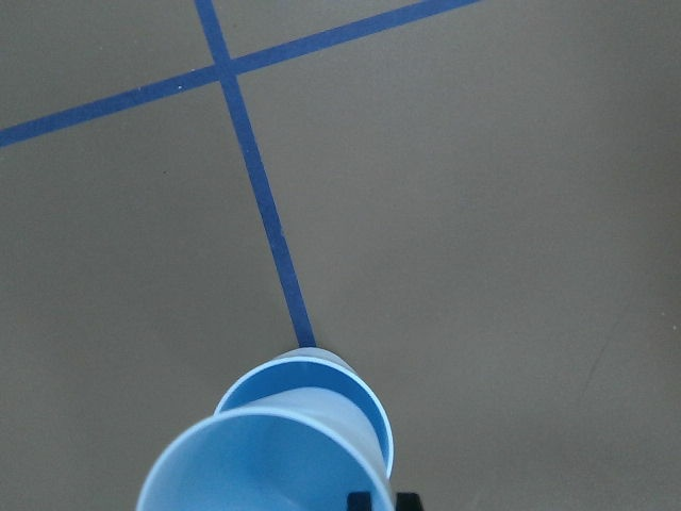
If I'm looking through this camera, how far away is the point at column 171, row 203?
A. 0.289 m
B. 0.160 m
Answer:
A. 0.289 m
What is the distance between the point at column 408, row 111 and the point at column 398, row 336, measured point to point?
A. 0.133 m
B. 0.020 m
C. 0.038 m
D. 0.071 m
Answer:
A. 0.133 m
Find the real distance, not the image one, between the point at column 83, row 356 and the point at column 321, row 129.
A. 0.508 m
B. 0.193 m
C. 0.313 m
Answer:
B. 0.193 m
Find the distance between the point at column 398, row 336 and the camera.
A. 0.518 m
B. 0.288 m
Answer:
B. 0.288 m
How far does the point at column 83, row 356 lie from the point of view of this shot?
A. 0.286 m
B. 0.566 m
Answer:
A. 0.286 m
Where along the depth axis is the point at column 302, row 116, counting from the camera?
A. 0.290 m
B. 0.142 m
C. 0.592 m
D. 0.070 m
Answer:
A. 0.290 m
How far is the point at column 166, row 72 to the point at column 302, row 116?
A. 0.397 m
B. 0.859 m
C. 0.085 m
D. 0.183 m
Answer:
C. 0.085 m
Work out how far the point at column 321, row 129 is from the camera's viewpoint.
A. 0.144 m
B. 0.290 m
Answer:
B. 0.290 m
